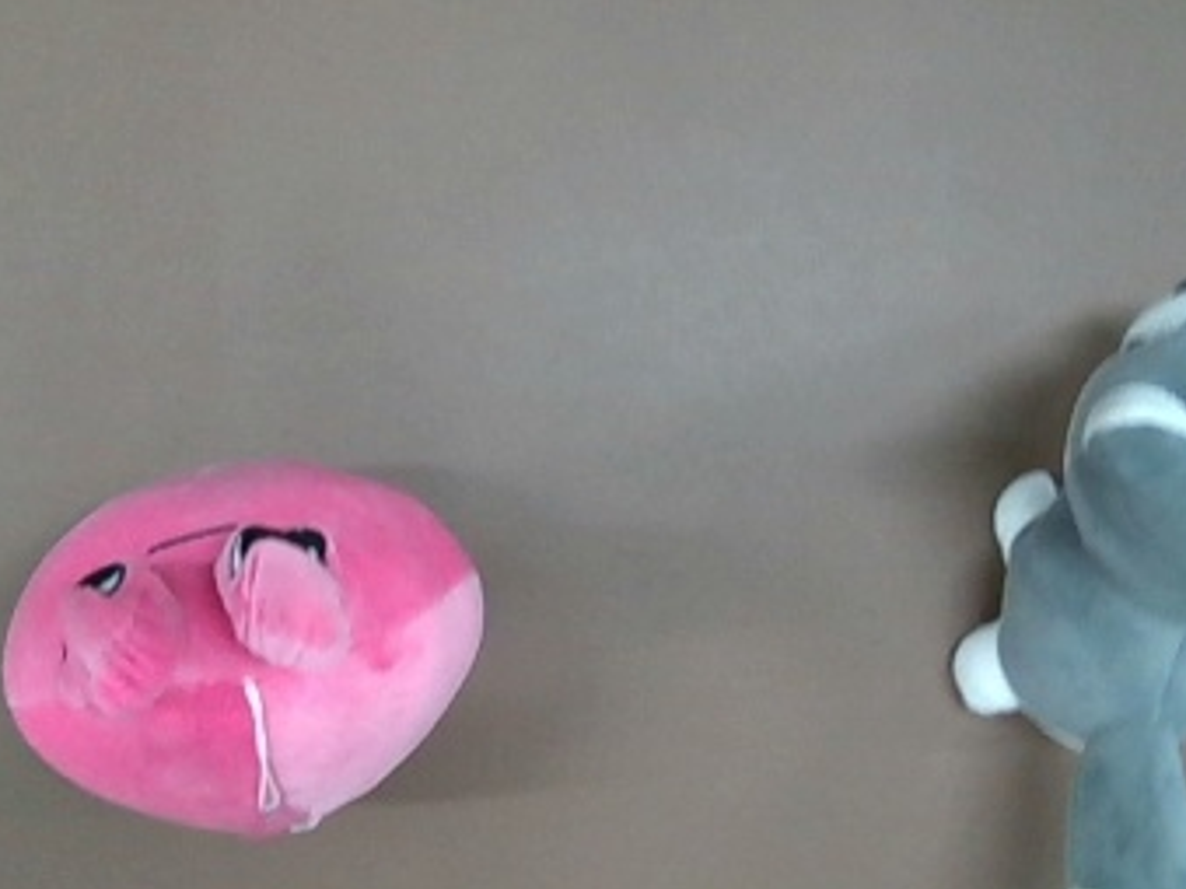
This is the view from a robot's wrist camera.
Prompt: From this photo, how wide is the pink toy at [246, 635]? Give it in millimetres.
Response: 166 mm

